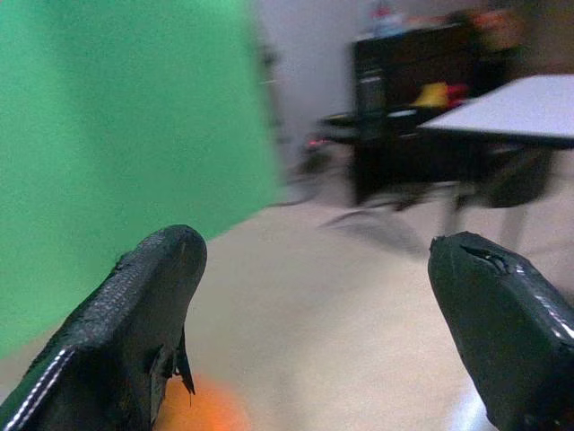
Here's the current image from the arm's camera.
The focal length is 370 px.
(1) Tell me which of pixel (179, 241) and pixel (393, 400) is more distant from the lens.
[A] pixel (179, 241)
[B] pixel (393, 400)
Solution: B
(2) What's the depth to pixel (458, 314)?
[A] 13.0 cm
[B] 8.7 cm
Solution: B
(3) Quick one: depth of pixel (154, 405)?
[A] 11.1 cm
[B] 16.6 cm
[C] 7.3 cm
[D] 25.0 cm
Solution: C
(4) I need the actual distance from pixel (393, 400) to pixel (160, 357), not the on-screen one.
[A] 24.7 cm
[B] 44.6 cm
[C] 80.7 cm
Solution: A
